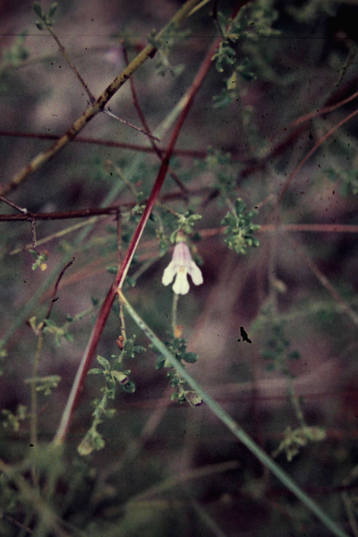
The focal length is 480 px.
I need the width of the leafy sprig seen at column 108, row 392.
Approx. 8 millimetres.

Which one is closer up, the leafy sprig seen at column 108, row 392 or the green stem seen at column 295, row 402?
The leafy sprig.

